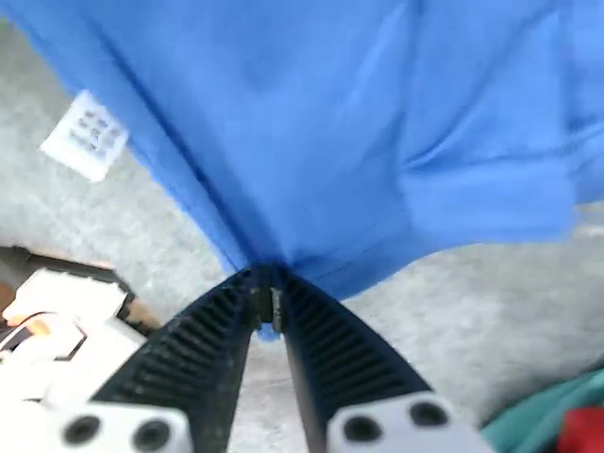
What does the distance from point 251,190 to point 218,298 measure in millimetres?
54

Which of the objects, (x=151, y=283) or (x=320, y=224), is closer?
(x=320, y=224)

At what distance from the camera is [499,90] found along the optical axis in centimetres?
12.3

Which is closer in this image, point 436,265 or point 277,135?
point 277,135

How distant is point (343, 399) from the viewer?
0.08 m

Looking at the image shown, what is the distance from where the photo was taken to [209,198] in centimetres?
16.1

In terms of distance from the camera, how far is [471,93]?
0.405 ft

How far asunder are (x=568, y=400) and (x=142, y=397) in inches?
6.85

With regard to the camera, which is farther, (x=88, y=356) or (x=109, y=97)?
(x=88, y=356)

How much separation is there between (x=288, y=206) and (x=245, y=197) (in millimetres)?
16

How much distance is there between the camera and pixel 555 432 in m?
0.17

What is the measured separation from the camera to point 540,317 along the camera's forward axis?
0.18 meters

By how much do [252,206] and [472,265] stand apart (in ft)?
0.29

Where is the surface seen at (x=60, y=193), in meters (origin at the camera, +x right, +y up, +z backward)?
(-0.110, 0.013, -0.201)

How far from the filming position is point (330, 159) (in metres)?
0.15

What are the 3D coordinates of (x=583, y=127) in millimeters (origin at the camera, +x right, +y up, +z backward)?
(82, 27, -123)

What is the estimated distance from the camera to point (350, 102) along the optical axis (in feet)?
0.44

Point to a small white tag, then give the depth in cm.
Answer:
[86,135], 14.5 cm
